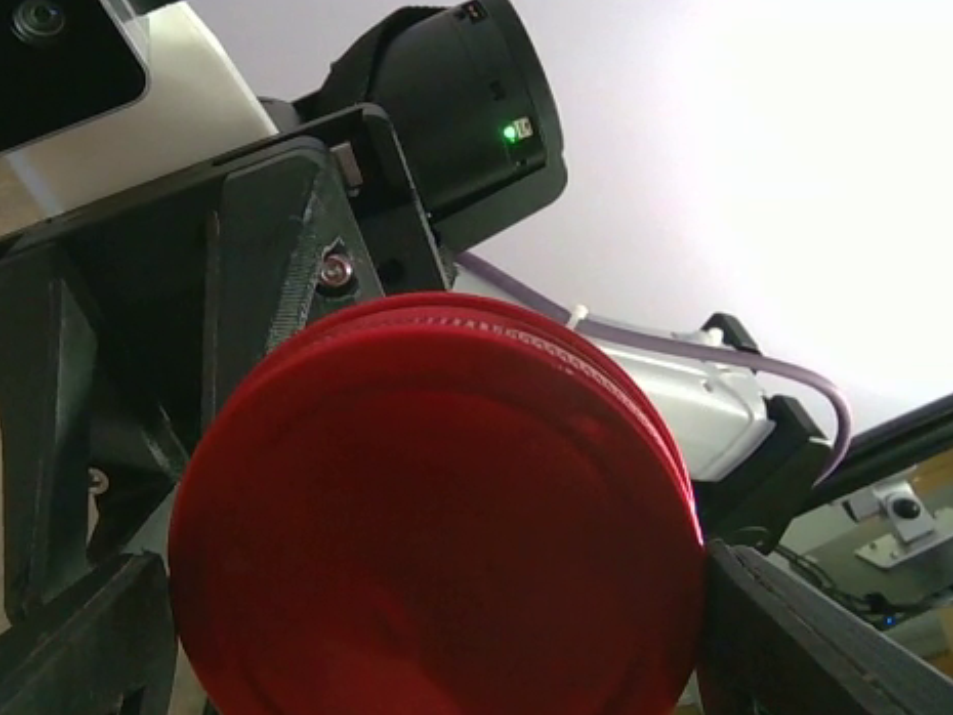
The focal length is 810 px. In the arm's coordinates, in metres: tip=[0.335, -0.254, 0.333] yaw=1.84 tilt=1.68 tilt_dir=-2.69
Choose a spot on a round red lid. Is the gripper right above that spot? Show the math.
Round red lid: at (435, 543)
Spot straight below the gripper: (285, 670)
Error right in the image ≈ -0.009 m, after correcting for the viewing angle (in raw pixels, the point is right of the landing spot)
Error up in the image ≈ -0.006 m, after correcting for the viewing angle (in raw pixels, the point is above the landing spot)
Image right, in the arm's axes = (cos(yaw), sin(yaw)) = (cos(1.84), sin(1.84)) = (-0.266, 0.964)
Image up, in the arm's axes = (-sin(yaw), cos(yaw)) = (-0.964, -0.266)
Move = error right × image right + error up × image up = -0.009 × (-0.266, 0.964) + (-0.006) × (-0.964, -0.266) = (0.008, -0.007) m
Target = tip + move = (0.335, -0.254) + (0.008, -0.007) = (0.343, -0.261) m
Length of the move = √(0.008² + (-0.007)²) = 0.011 m
Lined up (within 0.02 m)? 0.011 < 0.02, so yes
